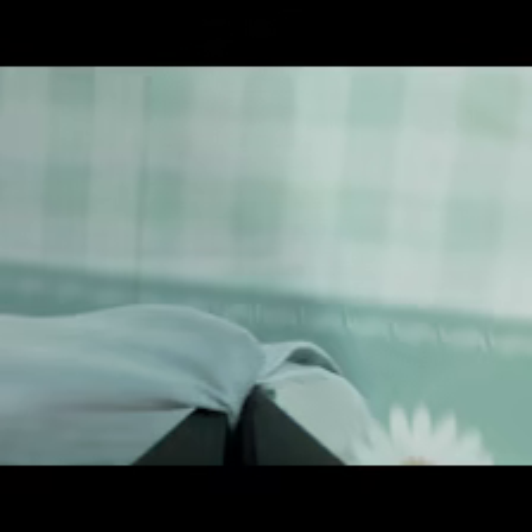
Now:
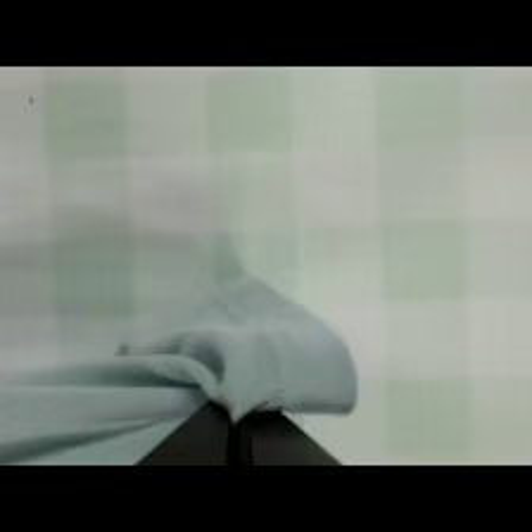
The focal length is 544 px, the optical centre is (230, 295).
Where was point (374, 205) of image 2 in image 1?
out of view
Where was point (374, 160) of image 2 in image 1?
out of view
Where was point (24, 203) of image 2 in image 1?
out of view
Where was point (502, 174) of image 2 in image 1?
out of view
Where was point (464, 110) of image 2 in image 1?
out of view
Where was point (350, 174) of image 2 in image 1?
out of view
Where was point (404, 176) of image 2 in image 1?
out of view
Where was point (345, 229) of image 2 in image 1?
out of view
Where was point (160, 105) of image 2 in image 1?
out of view
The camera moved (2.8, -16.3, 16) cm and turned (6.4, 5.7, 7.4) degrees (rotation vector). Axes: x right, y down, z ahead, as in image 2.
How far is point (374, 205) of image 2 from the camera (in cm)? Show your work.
Match in image 1: out of view, so can't triangulate
Depth ≈ 25.8 cm
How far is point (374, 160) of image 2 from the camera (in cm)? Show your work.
Match in image 1: out of view, so can't triangulate
Depth ≈ 25.6 cm
